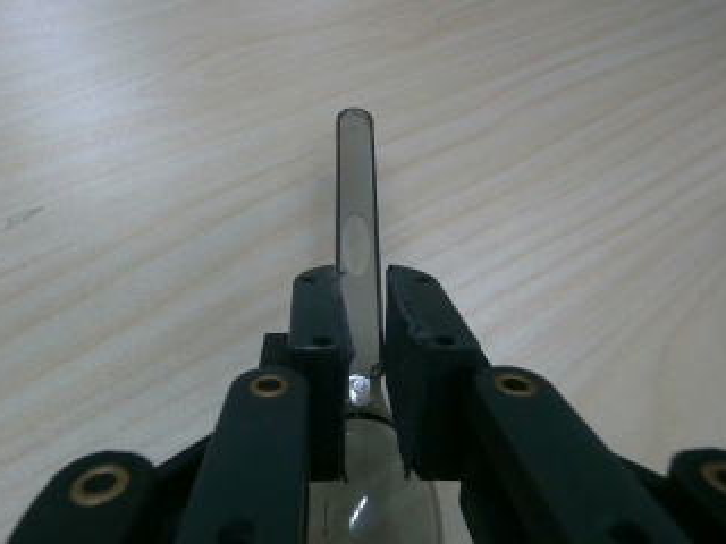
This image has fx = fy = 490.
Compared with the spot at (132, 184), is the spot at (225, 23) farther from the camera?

yep

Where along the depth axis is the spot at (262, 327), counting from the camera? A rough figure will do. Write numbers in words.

thirteen centimetres

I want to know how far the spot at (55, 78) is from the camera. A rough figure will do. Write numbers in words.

seventeen centimetres

